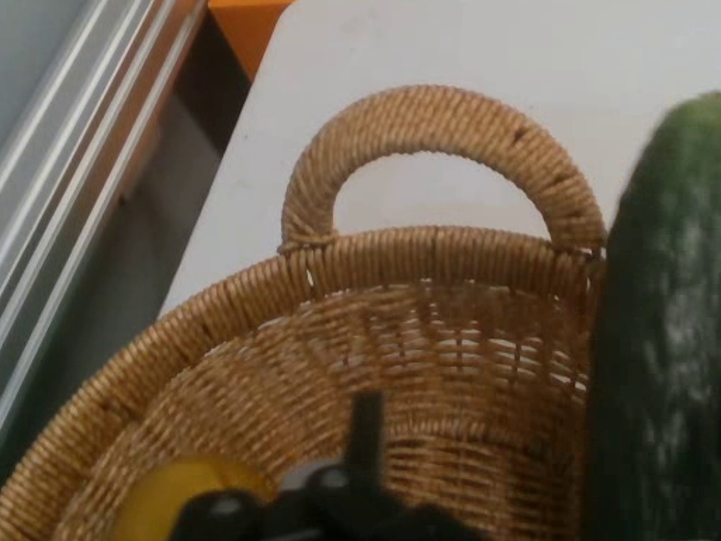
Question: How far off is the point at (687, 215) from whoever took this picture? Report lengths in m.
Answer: 0.164

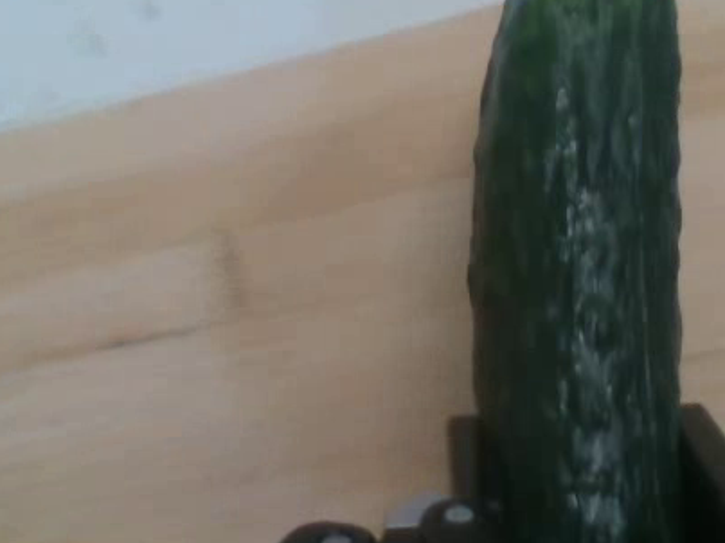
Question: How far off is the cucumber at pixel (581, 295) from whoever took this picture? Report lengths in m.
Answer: 0.169

